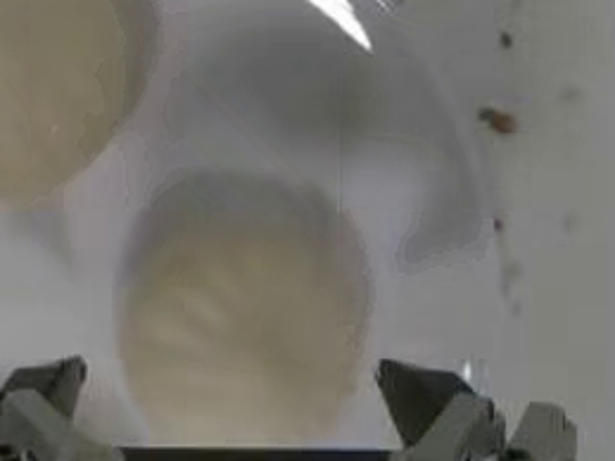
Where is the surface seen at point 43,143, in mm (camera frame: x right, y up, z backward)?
(-85, 28, -241)

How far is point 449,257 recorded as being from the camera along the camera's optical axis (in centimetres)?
26.4

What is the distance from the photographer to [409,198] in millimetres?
261

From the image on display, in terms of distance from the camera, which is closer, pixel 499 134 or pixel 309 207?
pixel 309 207

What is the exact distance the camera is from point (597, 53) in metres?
0.30

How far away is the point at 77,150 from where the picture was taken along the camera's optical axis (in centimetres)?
24.5

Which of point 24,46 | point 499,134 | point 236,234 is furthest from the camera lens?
point 499,134

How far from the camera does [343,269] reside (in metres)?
0.27

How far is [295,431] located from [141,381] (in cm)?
5.5

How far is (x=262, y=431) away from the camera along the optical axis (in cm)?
26.8

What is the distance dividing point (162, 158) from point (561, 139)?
5.80 inches

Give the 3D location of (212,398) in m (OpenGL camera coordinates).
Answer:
(-0.033, -0.056, -0.264)

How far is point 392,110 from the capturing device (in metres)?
0.25

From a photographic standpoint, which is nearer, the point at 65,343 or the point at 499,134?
the point at 65,343

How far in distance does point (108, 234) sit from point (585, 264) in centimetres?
17.6

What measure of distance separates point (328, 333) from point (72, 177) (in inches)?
3.96

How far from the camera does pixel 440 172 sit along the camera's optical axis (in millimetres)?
258

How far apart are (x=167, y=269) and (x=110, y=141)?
0.153 ft

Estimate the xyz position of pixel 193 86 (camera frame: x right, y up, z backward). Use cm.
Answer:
(-3.7, 4.7, -24.9)

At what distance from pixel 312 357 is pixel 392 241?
4.8 centimetres

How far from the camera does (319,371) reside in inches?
10.61

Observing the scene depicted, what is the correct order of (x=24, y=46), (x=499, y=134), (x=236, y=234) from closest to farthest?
(x=24, y=46), (x=236, y=234), (x=499, y=134)
